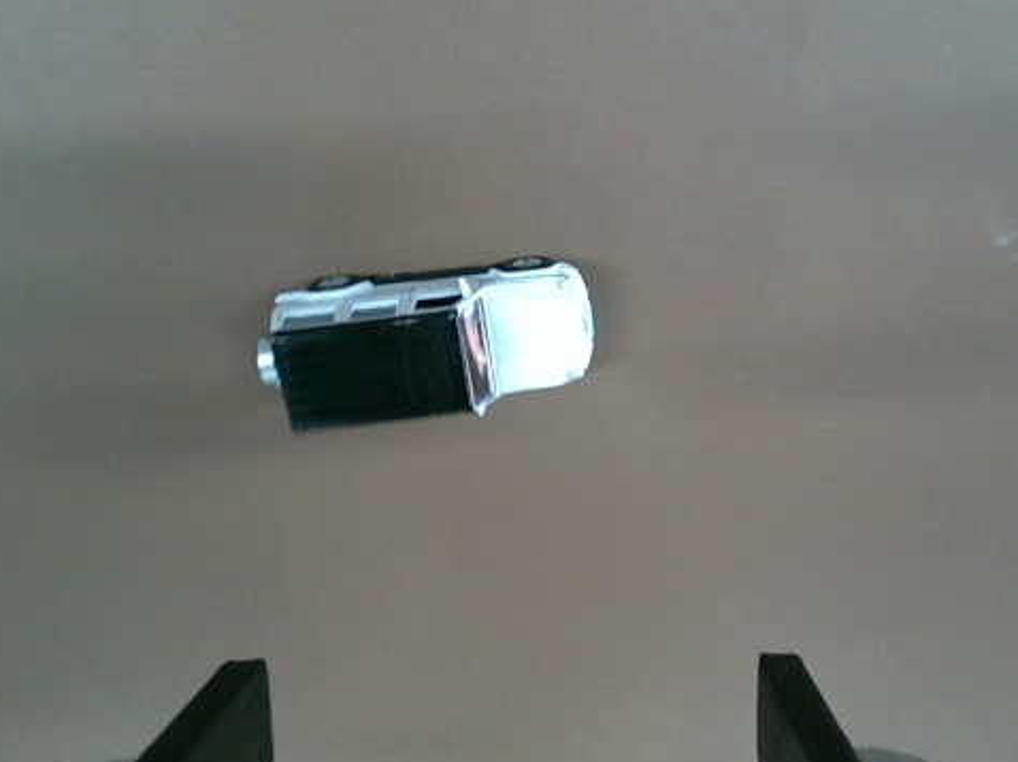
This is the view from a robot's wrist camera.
So how long's the white jeep toy @ (424, 348)?
A) 0.01 m
B) 0.06 m
C) 0.03 m
D) 0.13 m
-> D)
What's the actual width across the white jeep toy @ (424, 348)?
A) 0.06 m
B) 0.02 m
C) 0.03 m
-> A)
